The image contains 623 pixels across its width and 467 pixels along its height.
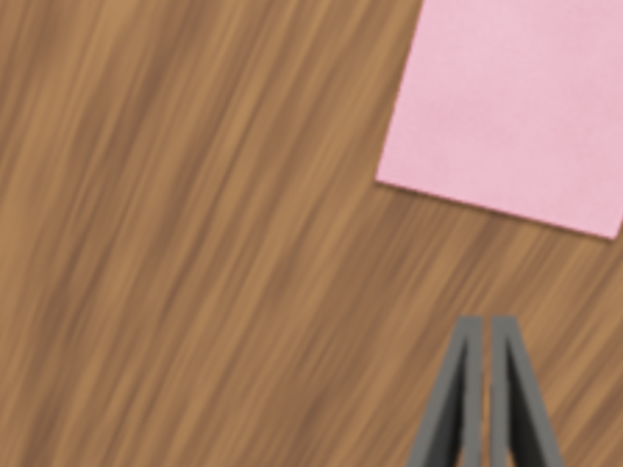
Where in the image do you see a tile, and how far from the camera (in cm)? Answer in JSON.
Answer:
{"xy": [535, 84], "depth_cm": 22.1}

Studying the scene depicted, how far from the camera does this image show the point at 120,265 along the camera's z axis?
0.859 feet

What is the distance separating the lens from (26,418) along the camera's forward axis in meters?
0.290

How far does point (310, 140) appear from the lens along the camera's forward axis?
0.238 meters

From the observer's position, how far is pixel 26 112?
243mm
